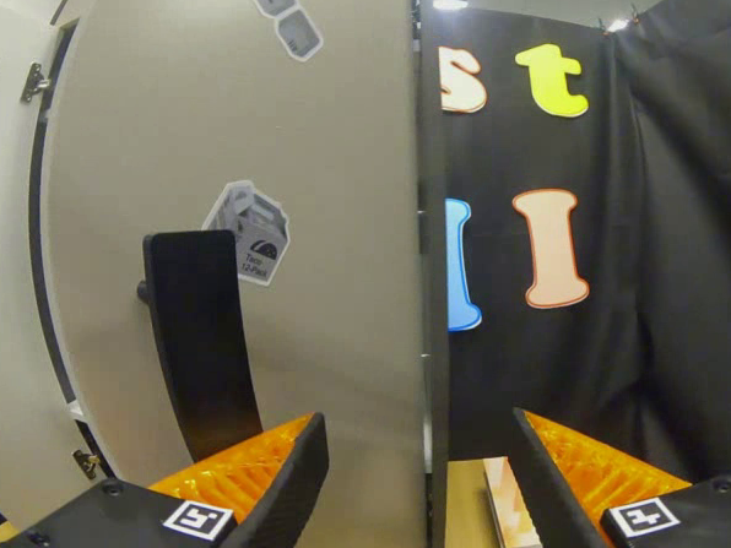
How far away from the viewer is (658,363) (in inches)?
29.22

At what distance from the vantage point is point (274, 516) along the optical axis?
0.278 ft

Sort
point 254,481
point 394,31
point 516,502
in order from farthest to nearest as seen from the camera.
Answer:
point 516,502, point 394,31, point 254,481

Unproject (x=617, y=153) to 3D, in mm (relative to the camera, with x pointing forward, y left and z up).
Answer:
(847, -678, 368)

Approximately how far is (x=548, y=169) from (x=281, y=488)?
0.96 metres

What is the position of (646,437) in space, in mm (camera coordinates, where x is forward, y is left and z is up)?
(748, -721, -513)

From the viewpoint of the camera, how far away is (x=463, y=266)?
809 mm

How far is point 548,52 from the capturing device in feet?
2.81

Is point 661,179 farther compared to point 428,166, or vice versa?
point 661,179

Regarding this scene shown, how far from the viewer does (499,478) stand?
0.58 m

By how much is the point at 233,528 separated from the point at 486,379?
86.3 cm

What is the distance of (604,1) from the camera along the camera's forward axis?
2.550ft

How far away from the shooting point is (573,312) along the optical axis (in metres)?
0.86

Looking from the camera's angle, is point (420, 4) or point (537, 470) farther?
point (420, 4)

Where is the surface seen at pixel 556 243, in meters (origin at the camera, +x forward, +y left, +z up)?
(0.850, -0.456, 0.080)

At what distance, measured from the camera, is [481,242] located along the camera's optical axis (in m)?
0.84

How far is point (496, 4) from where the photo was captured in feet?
3.11

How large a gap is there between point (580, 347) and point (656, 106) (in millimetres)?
756

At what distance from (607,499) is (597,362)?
990 millimetres

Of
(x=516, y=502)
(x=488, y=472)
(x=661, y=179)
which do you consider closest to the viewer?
(x=516, y=502)

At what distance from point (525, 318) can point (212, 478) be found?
863 mm

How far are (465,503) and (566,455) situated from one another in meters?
0.71
